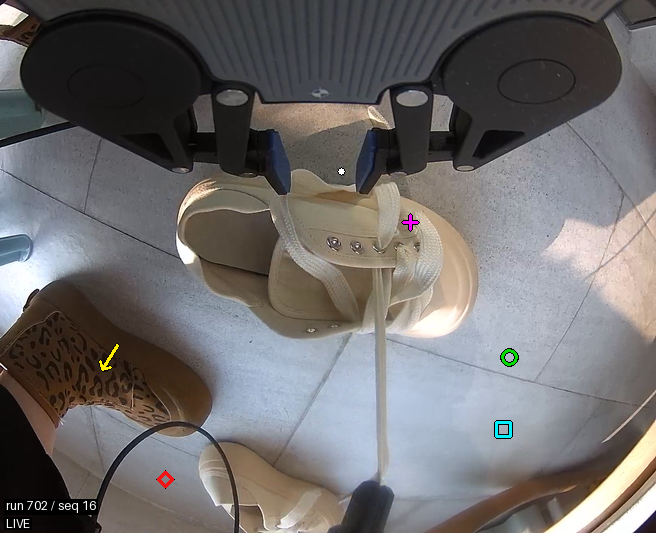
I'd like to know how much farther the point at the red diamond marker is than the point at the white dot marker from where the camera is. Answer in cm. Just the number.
14.0
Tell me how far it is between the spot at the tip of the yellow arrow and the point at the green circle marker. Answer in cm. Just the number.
46.0
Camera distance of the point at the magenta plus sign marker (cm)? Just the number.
21.4
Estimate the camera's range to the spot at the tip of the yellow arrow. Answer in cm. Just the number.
23.4
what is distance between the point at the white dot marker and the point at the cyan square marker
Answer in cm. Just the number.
44.5
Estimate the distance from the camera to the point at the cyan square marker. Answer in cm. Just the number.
36.0
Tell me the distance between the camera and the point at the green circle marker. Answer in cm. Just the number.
31.6
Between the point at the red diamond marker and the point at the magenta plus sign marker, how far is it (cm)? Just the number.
57.6
